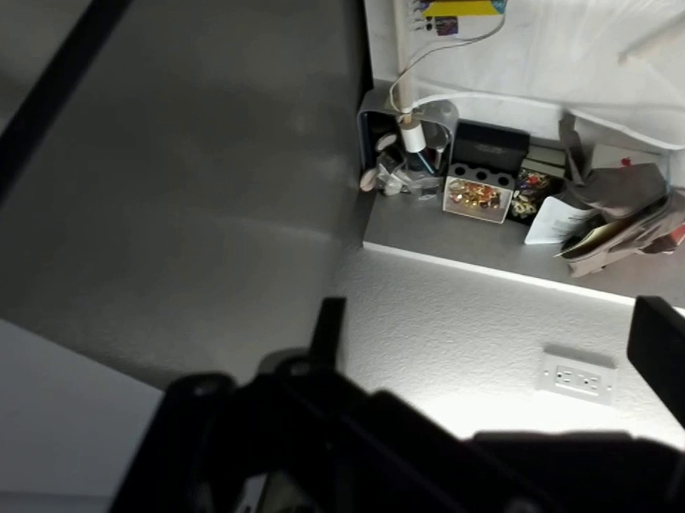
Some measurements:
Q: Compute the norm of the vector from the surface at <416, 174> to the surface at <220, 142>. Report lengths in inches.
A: Around 20.0 in.
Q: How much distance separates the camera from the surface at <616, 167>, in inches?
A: It's 27.8 in away.
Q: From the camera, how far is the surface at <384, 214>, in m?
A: It's 0.938 m away.
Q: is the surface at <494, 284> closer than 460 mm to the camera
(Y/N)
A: N
